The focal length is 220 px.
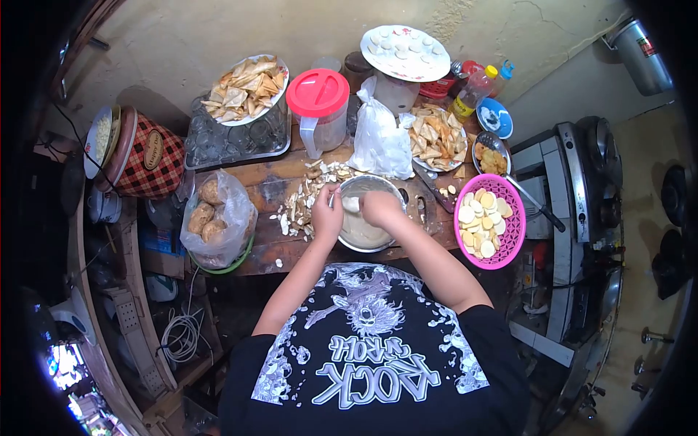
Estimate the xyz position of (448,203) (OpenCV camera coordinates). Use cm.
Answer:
(26.3, -4.7, 61.5)

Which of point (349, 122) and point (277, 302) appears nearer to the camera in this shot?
point (277, 302)

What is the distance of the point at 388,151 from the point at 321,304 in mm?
424

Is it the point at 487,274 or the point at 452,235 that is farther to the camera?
the point at 487,274

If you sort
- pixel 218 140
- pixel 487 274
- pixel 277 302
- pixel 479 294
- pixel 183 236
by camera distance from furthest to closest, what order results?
1. pixel 487 274
2. pixel 218 140
3. pixel 183 236
4. pixel 277 302
5. pixel 479 294

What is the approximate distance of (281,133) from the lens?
0.609 m

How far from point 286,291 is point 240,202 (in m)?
0.230

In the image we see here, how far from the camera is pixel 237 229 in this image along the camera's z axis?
43.2 centimetres

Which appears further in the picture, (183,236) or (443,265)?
(183,236)

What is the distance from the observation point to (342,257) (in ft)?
2.067

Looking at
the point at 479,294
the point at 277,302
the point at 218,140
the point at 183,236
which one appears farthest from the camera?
the point at 218,140

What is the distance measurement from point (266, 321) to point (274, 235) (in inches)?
11.79

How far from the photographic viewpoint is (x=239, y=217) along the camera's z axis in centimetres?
44.3

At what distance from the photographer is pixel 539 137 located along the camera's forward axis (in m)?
0.982

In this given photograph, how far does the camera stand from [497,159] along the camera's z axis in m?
0.558

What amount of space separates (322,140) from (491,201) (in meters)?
0.532

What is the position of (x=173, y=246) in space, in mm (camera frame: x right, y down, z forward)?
(-1079, 159, 970)

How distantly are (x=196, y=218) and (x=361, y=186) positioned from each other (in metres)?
0.455

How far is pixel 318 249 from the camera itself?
1.462 ft

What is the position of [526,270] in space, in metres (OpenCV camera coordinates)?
(1.398, 0.429, 1.438)

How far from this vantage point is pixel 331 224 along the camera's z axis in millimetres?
468

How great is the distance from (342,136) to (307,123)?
19.8cm

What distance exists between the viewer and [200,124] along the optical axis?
1.744 ft
